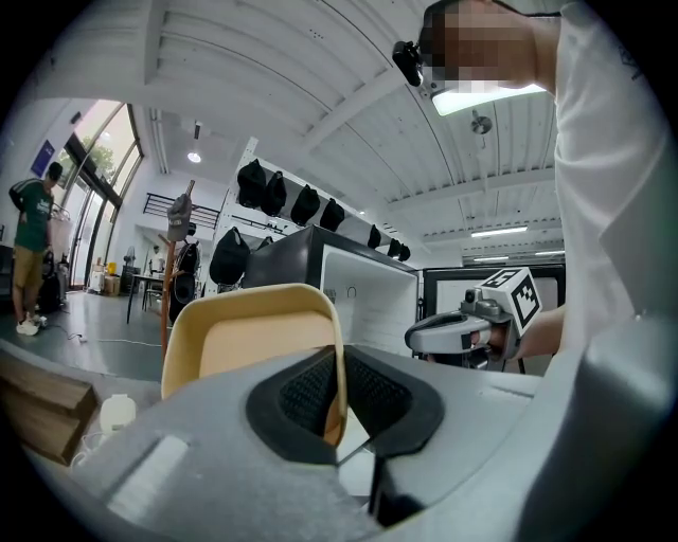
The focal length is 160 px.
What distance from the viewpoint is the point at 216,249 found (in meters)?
0.591

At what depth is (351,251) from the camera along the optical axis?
0.252 m

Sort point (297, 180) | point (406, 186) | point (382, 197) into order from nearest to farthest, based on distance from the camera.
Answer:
point (297, 180) < point (406, 186) < point (382, 197)

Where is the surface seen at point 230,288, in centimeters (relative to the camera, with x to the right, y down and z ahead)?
(-50.1, 9.5, 66.0)

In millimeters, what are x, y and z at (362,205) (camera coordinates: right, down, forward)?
(422, -1067, 2617)

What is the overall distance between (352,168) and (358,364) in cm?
259.0

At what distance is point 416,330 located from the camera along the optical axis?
0.183 meters

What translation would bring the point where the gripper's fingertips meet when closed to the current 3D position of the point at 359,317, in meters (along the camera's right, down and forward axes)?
(0.072, 0.130, 0.468)

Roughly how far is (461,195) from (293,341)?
3.057 metres

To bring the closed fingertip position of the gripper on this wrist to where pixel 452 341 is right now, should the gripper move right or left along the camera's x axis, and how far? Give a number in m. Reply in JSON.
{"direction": "right", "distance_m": 0.126}

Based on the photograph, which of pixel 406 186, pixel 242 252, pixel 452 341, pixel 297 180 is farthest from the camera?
pixel 406 186

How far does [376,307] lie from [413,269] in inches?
7.40

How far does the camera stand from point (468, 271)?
0.365 meters

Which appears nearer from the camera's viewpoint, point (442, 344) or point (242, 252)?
point (442, 344)

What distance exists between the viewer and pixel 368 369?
0.082 metres

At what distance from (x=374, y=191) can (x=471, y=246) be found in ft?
10.458

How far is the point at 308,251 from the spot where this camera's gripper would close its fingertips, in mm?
121

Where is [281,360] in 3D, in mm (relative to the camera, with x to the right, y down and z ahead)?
(-33, 54, 83)

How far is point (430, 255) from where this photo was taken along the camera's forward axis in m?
4.292

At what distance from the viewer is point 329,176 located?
2.035 m

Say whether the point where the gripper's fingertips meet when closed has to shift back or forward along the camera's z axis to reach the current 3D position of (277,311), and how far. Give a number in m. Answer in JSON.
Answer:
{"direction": "forward", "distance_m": 0.041}

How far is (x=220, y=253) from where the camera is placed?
0.596m

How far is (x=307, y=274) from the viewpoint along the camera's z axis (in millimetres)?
191

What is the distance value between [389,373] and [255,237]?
840mm

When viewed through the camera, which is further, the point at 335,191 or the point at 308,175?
the point at 335,191

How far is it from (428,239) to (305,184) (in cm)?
416.9
